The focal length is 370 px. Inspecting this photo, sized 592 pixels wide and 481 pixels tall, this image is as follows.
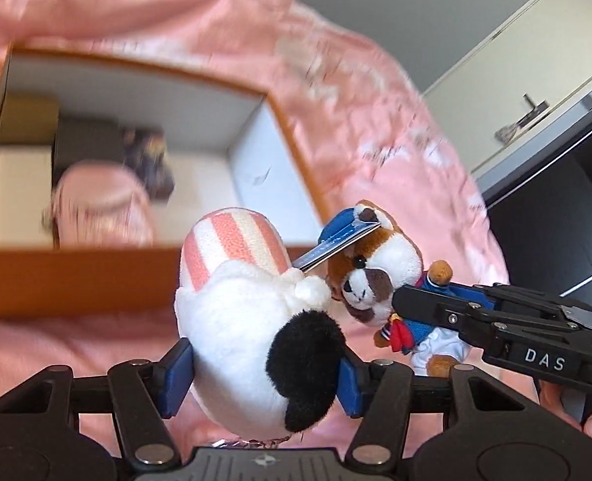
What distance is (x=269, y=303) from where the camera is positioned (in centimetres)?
12.9

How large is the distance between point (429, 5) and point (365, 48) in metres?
1.194

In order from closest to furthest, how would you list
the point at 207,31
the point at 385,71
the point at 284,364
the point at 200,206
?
the point at 284,364 < the point at 200,206 < the point at 207,31 < the point at 385,71

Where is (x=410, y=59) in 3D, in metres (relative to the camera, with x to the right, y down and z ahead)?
(0.813, -1.260, 2.266)

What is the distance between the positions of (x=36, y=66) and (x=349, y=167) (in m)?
0.534

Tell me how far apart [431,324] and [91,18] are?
521 mm

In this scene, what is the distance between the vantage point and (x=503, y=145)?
199.2cm

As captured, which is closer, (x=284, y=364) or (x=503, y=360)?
(x=284, y=364)

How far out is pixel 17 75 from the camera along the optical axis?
242 mm

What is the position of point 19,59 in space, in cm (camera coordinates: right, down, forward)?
(-24.2, -16.9, 23.0)

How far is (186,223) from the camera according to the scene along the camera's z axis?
0.383 meters

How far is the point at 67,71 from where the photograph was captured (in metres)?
0.271

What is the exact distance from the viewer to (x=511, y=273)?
6.433ft

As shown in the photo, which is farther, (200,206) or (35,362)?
(200,206)

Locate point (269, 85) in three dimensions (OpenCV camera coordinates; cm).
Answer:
(-3.6, -23.4, 52.0)

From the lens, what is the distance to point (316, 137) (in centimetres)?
62.1

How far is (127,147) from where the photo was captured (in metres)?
0.356

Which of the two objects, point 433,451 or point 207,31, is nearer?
point 433,451

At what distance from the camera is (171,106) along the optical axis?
0.374m

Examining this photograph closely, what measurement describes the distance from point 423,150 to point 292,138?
73.2 cm

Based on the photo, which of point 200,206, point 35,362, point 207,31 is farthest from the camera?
point 207,31

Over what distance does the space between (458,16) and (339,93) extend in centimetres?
193.6

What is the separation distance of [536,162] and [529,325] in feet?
7.375
